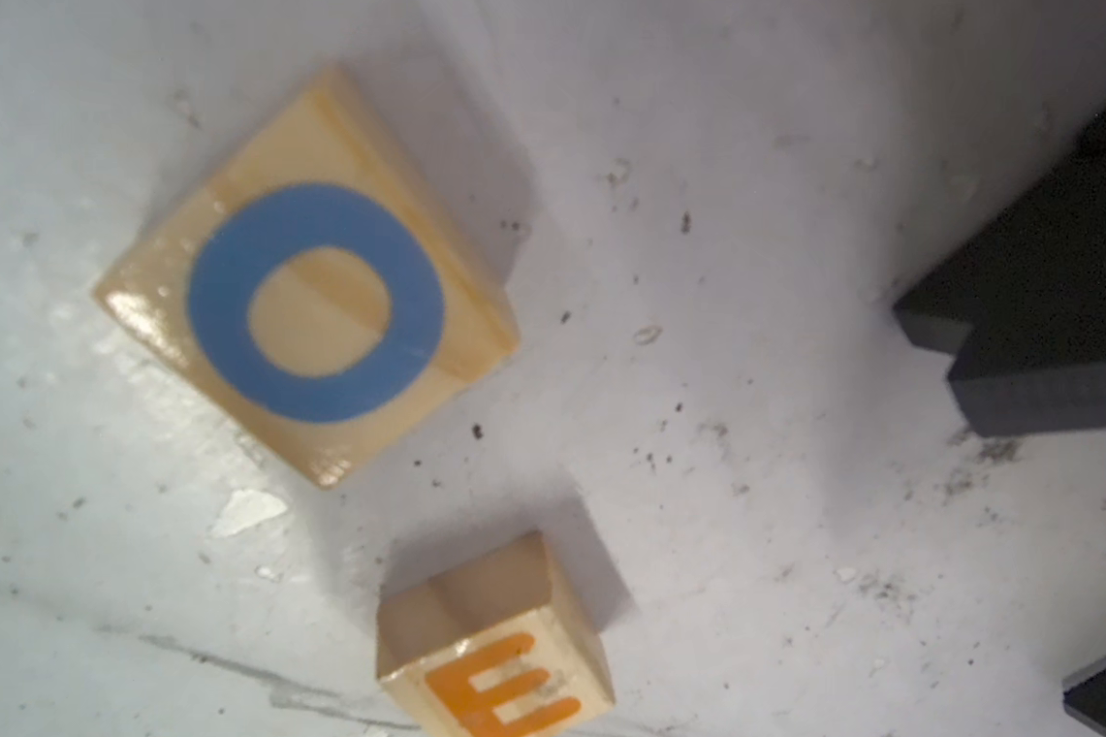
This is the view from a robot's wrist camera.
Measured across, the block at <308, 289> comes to 30 millimetres.
